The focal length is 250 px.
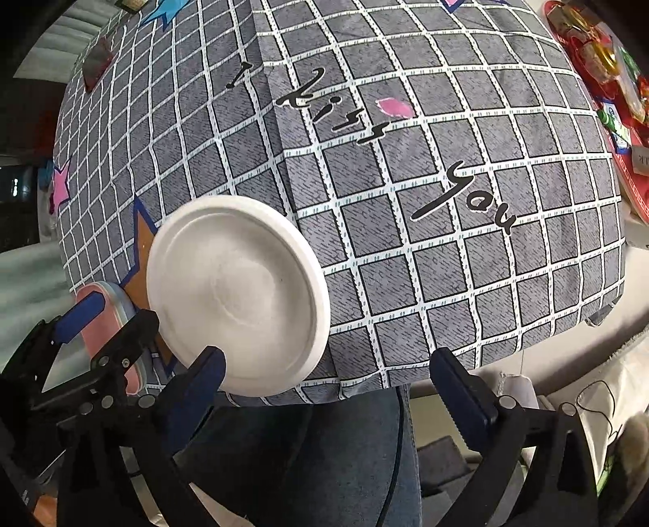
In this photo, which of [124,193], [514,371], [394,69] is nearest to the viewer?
[394,69]

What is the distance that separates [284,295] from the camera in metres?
0.20

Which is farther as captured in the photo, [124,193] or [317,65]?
[124,193]

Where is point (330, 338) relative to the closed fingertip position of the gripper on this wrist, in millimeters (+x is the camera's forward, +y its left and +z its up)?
(91, -4, -21)

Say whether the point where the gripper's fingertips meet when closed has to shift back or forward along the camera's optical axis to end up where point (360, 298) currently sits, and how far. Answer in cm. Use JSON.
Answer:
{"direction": "forward", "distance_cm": 8.7}

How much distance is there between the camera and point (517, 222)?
0.18m

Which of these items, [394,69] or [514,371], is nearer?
[394,69]

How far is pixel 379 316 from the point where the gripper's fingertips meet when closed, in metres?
0.10

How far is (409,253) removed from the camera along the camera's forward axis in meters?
0.20

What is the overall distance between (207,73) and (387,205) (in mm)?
253

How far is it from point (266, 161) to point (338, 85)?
97mm

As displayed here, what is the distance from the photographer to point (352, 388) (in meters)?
0.22

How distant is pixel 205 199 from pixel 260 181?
0.217 ft

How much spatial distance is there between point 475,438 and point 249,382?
18.1cm

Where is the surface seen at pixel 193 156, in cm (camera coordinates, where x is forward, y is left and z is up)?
(21.6, 13.8, 12.4)

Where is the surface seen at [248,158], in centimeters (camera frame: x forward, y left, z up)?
(20.7, 7.1, 10.8)

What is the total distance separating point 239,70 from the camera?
0.19 m

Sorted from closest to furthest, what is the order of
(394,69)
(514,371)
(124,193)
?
(394,69) < (124,193) < (514,371)

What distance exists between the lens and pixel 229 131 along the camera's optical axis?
205 mm

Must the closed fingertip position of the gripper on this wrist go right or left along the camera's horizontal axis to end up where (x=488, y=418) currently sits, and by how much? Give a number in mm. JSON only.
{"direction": "right", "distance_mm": 52}

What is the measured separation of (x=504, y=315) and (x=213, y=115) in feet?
1.15

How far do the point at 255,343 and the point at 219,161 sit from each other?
6.95 inches

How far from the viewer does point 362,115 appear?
0.605 feet

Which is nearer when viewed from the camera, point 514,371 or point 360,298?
point 360,298

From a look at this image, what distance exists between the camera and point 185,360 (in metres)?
0.19

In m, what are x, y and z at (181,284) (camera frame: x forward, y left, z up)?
(0.194, 0.127, -0.008)

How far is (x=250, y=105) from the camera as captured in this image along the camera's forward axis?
195mm
